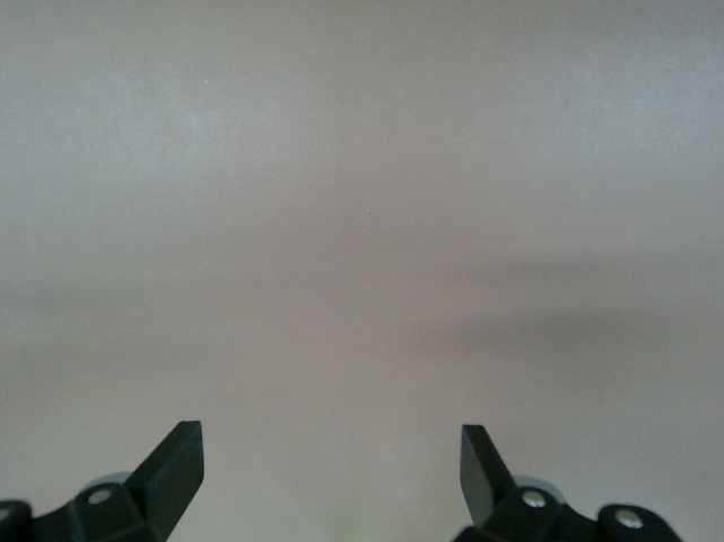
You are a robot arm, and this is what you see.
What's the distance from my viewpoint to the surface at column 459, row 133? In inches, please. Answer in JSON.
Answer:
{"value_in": 20.4}
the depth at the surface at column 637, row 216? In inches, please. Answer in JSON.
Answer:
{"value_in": 21.2}
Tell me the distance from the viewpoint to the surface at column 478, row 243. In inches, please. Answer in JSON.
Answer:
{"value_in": 21.6}
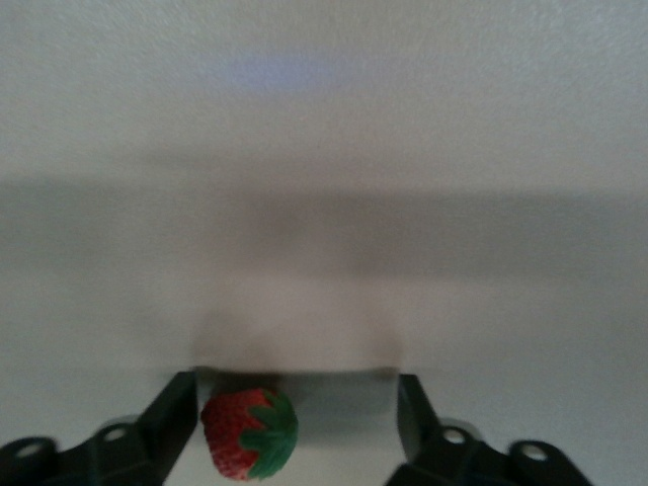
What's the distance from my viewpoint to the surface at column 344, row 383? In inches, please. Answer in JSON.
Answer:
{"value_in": 6.0}
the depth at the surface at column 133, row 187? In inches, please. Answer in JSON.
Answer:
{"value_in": 5.0}
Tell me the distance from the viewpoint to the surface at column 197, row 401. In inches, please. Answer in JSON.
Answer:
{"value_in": 6.1}
